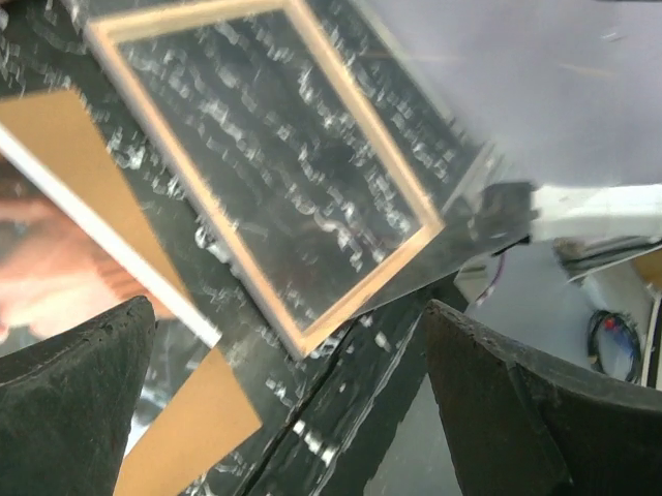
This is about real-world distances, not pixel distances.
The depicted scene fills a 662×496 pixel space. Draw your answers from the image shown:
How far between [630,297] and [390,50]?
2616 mm

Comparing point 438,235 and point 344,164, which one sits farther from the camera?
point 438,235

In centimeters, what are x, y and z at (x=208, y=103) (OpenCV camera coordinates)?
(-15.3, -18.0, 54.7)

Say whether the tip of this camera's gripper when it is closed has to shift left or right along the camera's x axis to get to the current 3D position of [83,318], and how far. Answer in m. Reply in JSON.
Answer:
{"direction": "left", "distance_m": 0.211}

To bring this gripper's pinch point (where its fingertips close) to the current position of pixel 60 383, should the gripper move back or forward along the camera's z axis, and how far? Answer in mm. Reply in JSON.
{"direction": "back", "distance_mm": 64}

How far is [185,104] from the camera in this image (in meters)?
0.53

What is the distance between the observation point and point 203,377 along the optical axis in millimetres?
437

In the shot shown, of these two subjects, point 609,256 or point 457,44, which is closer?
point 457,44

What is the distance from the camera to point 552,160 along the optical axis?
2.871 feet

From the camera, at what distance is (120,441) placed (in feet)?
0.38

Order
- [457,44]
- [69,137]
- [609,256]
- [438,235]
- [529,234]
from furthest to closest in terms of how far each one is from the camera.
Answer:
1. [609,256]
2. [457,44]
3. [438,235]
4. [529,234]
5. [69,137]

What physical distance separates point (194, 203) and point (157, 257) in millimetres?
79

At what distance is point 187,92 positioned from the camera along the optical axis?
53.3 centimetres

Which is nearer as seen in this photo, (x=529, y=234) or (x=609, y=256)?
(x=529, y=234)

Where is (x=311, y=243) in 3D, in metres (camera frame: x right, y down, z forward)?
(-0.026, -0.006, 0.575)

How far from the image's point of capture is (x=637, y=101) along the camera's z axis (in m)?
0.75

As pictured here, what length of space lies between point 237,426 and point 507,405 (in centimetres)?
40.0

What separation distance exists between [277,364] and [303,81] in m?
0.41

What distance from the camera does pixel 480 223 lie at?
25.25 inches

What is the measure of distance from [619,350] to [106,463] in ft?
3.37

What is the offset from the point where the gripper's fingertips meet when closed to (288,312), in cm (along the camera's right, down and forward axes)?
(-3.6, 5.6, 37.3)

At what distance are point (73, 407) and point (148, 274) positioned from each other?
1.208 feet

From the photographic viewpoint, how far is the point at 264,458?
1.497ft

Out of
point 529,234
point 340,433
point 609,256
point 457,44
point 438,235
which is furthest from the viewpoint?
point 609,256

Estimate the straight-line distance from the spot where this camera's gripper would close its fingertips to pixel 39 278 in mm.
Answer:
336

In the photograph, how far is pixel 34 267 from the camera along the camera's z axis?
1.237 feet

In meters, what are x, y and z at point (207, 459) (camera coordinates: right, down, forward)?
(-0.118, 0.202, 0.415)
